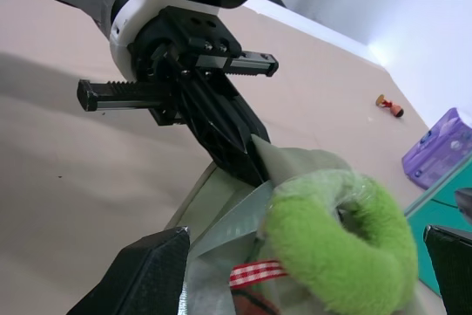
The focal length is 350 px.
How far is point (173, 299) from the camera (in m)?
0.087
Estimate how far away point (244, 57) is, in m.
0.207
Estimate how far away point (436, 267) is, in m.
0.098
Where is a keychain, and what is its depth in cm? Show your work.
Pixel: (344, 243)
Edge pixels: (294, 177), (398, 309)
Span in pixels = sqrt((398 - 294)**2 + (309 - 177)**2) = 168 px
Physical span ~ 5.9 cm
Depth = focal length * physical span / span in pixels = 350 * 5.9 / 168 = 12.3 cm
